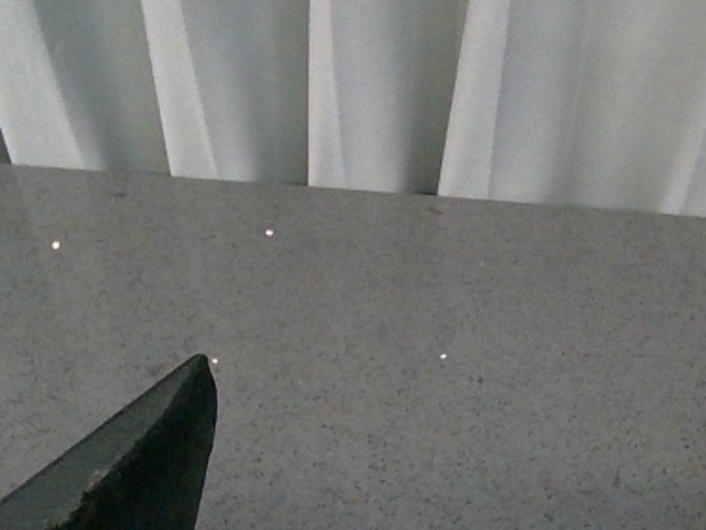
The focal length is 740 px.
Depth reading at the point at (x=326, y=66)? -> 59.6cm
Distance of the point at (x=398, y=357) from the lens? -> 49.7cm
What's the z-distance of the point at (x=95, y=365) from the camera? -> 50.5cm
